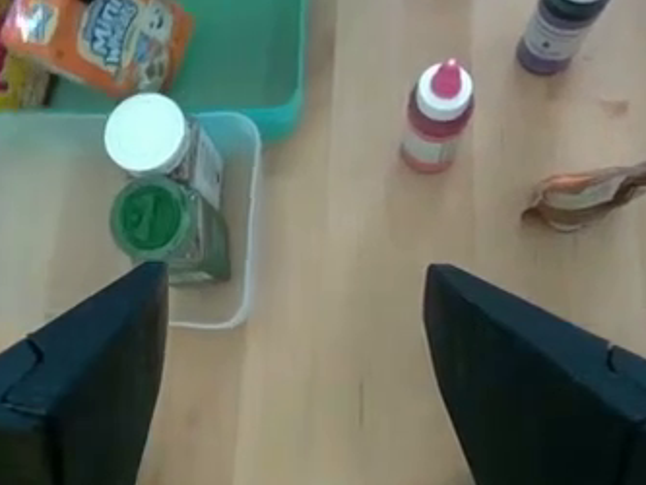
Question: If someone viewed this photo upside down, would the green jar look higher than the small red-capped bottle at (439, 99) to them?
Answer: yes

Question: A caption banner slides in from one edge of the photo. From which edge, bottom or top, must it come to cover the green jar before the small red-capped bottle at (439, 99)?
Answer: bottom

Question: After rotating this photo by 360 degrees, is the green jar to the right or left of the small red-capped bottle at (439, 99)?
Answer: left

Question: If I tell a helper to swap the green jar with the small red-capped bottle at (439, 99), in which direction would they carry the green jar across the image, right or left?
Answer: right

